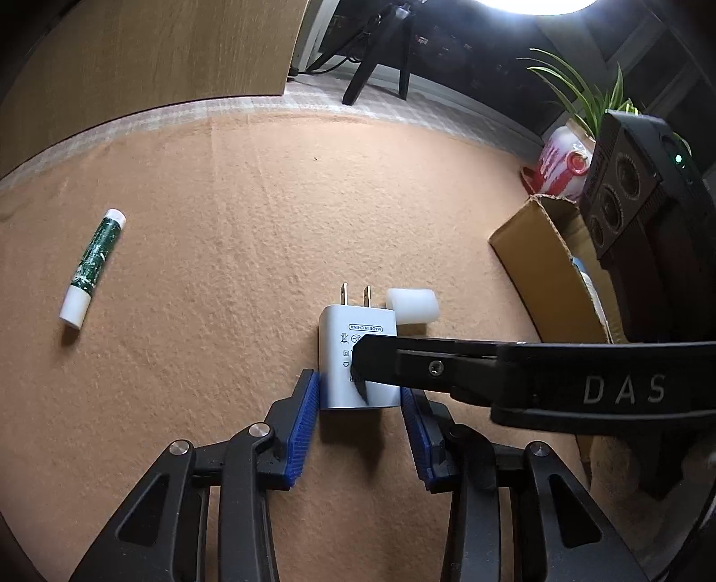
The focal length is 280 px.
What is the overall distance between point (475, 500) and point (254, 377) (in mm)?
105

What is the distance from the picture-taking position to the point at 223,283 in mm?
133

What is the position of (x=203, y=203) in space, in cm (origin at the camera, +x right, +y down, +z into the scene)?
(-9.9, -6.5, 14.6)

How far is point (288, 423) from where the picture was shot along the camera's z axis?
8.1 centimetres

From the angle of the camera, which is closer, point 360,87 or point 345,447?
point 345,447

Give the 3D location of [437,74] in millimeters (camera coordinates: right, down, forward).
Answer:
(160, -476, 405)

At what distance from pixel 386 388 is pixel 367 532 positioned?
79 millimetres

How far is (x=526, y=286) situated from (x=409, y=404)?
17.9 centimetres

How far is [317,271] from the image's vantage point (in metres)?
0.156

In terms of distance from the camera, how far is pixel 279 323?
136 millimetres

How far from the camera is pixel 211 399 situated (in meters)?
0.108

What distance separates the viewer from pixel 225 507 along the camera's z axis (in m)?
0.043

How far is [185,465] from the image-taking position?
0.181 ft

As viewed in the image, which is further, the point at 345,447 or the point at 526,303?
the point at 526,303

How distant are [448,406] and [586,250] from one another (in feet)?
0.989

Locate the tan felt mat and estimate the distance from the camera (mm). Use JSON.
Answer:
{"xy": [224, 268], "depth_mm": 136}

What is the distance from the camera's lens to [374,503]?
11.3 centimetres

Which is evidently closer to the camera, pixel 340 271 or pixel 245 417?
pixel 245 417
